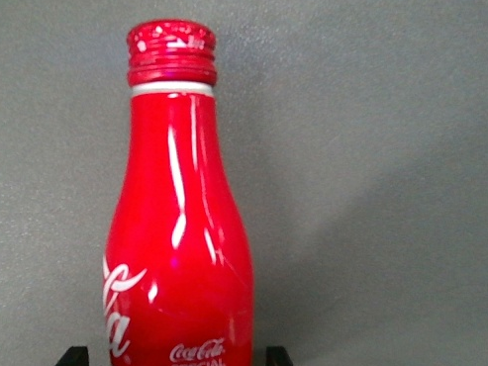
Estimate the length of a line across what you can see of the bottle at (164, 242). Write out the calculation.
True span ≈ 4.4 cm
Edge pixels: (107, 242), (246, 242)
Span in pixels = 246 − 107 = 139 px
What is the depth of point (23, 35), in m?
0.15
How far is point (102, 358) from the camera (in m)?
0.17
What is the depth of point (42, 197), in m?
0.16
